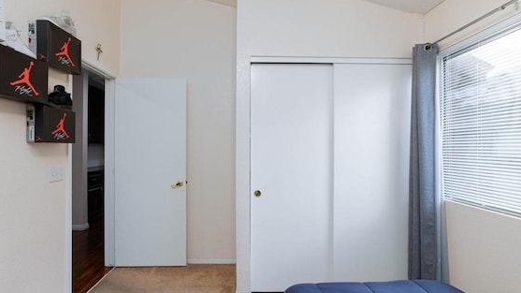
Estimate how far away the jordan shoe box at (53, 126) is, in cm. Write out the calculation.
Edges: (26, 124), (75, 124)
True size ≈ 32.5 cm
Size in pixels = 75 - 26 = 49 px
Focal length ≈ 280 px
Depth = focal length × true size / size in pixels = 280 × 32.5 / 49 = 185.7 cm
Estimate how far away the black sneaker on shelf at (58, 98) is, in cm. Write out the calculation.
Edges: (47, 98), (71, 98)
True size ≈ 17.0 cm
Size in pixels = 71 - 47 = 24 px
Depth = focal length × true size / size in pixels = 280 × 17.0 / 24 = 198.3 cm
